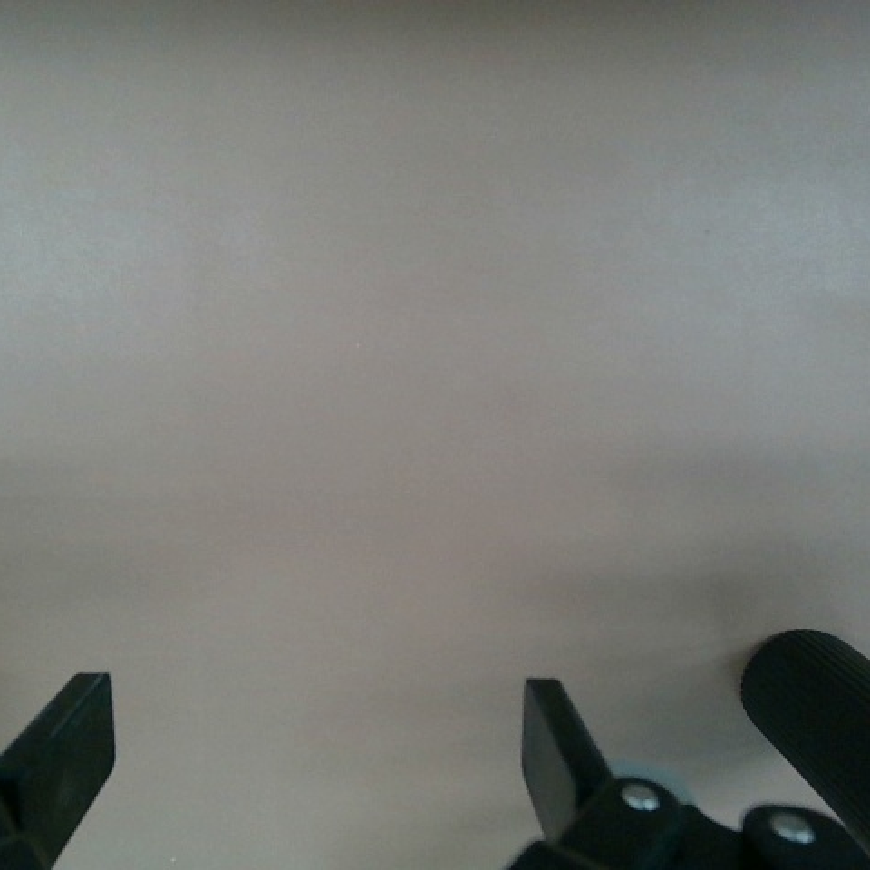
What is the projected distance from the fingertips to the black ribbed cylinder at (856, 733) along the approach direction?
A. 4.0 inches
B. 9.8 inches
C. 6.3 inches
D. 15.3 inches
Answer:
B
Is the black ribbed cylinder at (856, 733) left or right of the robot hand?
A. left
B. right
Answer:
B
